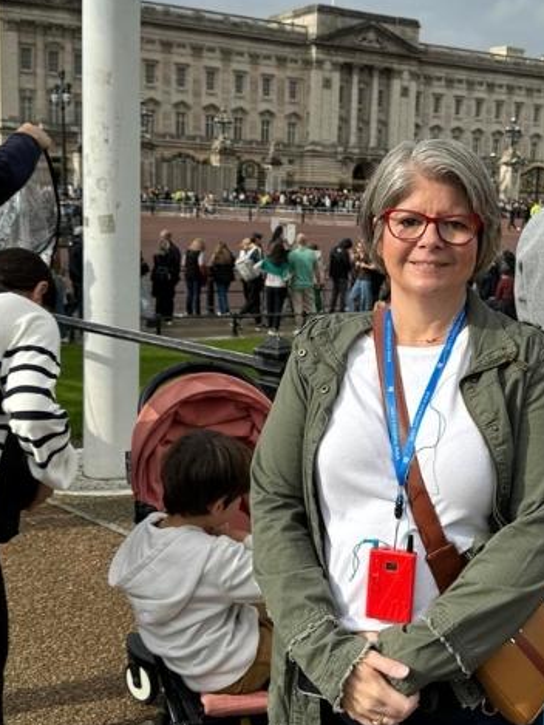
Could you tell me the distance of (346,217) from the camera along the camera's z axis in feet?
176

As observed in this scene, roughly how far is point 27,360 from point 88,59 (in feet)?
13.0

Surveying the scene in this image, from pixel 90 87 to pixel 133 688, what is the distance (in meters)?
3.79

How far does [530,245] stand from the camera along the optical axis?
8.87ft

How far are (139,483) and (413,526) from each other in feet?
5.80

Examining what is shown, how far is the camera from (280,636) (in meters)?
1.78

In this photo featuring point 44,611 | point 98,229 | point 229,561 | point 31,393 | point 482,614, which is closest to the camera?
point 482,614

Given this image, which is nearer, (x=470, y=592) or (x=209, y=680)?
(x=470, y=592)

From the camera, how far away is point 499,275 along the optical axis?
1512 centimetres

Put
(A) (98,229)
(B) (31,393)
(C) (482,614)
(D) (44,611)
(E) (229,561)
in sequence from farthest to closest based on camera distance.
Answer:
(A) (98,229), (D) (44,611), (E) (229,561), (B) (31,393), (C) (482,614)

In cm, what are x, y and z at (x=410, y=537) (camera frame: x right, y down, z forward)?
(25, 32, 172)

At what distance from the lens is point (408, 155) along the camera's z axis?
177 cm

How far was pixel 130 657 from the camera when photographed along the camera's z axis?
3088mm

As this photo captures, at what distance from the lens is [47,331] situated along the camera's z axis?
233cm

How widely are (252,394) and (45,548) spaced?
2.26 m

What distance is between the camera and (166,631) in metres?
2.77

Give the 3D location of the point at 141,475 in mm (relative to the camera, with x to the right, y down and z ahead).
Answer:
(-447, 388, 3330)

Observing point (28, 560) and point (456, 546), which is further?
point (28, 560)

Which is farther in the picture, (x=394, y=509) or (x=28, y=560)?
(x=28, y=560)

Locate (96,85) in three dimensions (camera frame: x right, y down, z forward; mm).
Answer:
(-1053, -1670, 5775)

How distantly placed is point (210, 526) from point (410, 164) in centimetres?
144

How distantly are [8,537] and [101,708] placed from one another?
4.29ft

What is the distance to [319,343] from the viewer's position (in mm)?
1851
